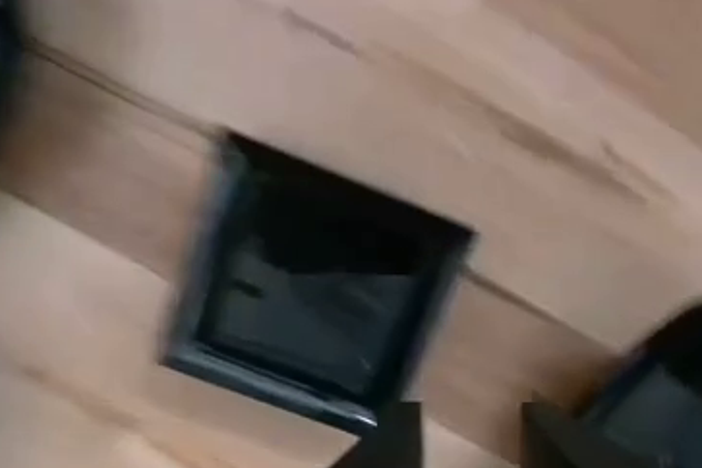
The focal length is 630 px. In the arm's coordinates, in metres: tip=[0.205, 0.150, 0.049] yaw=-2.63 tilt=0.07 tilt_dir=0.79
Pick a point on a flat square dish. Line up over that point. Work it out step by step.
Flat square dish: at (312, 300)
Going straight down, the gripper lands at: (477, 297)
Gap right in the image ≈ -0.042 m
Gap up in the image ≈ 0.002 m
Image right, in the arm's axes = (cos(yaw), sin(yaw)) = (cos(-2.63), sin(-2.63)) = (-0.872, -0.490)
Image up, in the arm's axes = (-sin(yaw), cos(yaw)) = (0.490, -0.872)
Move = gap right × image right + gap up × image up = -0.042 × (-0.872, -0.490) + 0.002 × (0.490, -0.872) = (0.038, 0.019) m
New position = tip + move = (0.205, 0.150) + (0.038, 0.019) = (0.243, 0.169) m
Distance to move = √(0.038² + 0.019²) = 0.042 m
Already lined up (within 0.02 m)? 0.042 ≥ 0.02, so no
